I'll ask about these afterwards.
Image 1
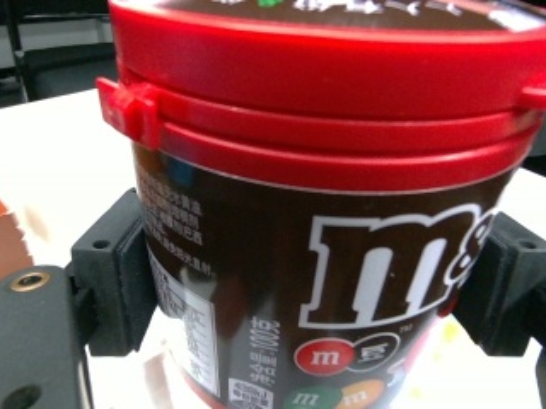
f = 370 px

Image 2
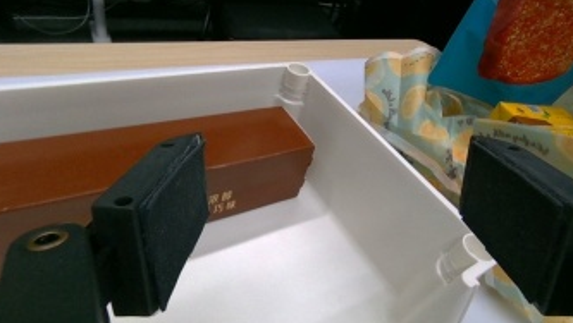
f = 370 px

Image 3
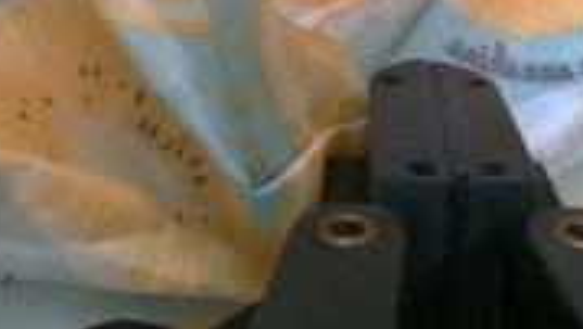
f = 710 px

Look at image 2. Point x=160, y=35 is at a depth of 1714 mm.
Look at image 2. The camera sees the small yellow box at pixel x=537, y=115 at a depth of 244 mm.
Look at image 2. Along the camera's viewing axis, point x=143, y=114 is 236 mm out.
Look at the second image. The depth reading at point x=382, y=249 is 243 mm.
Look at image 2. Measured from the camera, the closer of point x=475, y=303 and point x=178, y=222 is point x=178, y=222.
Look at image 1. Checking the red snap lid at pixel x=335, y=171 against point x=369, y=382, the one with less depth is the red snap lid at pixel x=335, y=171.
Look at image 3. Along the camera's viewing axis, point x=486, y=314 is 81 mm out.
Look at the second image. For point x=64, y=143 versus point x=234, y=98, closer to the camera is point x=64, y=143.
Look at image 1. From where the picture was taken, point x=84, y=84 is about 960 mm away.
